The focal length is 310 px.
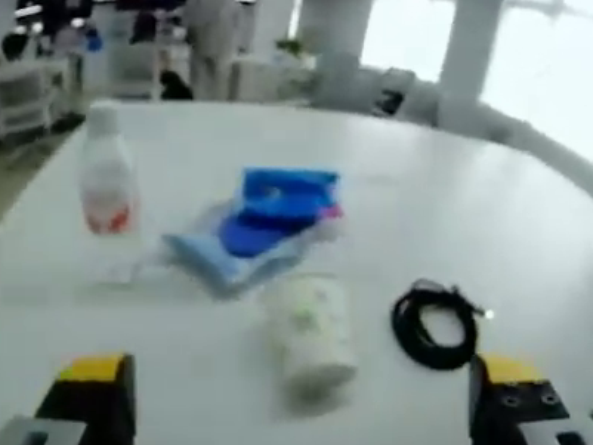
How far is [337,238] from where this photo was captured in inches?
16.66

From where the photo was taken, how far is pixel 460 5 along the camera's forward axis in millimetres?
2364

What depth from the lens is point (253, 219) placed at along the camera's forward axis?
0.394m

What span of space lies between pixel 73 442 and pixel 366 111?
96.81 inches

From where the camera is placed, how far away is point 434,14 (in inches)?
111.09

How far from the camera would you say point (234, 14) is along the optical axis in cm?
216.4

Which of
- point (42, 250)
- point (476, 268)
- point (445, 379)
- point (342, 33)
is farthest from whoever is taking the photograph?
point (342, 33)

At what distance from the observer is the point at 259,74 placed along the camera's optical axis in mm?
2835

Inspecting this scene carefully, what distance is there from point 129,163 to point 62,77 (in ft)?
11.629

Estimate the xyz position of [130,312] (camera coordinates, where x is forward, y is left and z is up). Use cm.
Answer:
(25.6, 15.5, -8.3)

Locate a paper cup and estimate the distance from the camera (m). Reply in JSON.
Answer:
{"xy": [308, 331], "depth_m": 0.216}

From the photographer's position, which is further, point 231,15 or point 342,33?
point 342,33

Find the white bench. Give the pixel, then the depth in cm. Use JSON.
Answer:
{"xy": [522, 222], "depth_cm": 62.1}

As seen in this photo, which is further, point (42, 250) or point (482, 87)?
point (482, 87)

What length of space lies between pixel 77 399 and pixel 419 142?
1.156 m

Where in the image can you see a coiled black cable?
(434,327)

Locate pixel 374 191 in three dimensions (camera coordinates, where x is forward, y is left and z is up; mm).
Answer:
(583, -149, 59)

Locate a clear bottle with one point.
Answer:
[108,188]

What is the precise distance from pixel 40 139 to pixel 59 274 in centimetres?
311.4

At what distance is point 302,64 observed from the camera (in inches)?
118.55

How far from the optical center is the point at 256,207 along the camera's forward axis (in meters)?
0.389

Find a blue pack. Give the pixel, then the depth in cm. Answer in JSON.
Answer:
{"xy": [256, 225], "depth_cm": 39.0}
